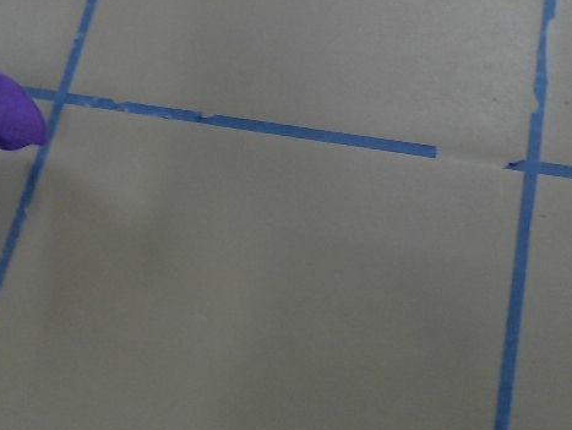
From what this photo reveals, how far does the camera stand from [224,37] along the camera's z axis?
480 mm

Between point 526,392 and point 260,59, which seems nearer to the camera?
point 526,392

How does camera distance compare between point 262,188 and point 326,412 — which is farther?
point 262,188

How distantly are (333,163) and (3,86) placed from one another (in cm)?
24.8

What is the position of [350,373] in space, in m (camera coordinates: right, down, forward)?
(0.047, 0.114, 0.410)

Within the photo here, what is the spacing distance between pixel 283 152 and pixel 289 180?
0.95 inches

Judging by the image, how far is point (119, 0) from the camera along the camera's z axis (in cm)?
49.5

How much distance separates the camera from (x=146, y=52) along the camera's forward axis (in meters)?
0.481

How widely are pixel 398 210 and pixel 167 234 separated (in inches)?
7.11

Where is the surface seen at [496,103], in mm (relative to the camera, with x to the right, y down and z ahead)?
(168, -89, 451)

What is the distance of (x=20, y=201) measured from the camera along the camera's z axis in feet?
1.496

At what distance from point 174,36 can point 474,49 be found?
9.90 inches

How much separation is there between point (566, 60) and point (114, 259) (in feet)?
1.292

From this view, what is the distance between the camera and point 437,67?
1.514ft

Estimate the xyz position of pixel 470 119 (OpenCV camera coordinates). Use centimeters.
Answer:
(14.7, -7.6, 44.9)

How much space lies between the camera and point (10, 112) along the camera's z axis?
0.408 m

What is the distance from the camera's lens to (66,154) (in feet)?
1.519

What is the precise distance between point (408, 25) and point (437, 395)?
295 mm

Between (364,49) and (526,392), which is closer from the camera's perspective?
(526,392)

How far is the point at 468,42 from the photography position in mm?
465

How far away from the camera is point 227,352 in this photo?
0.418 meters
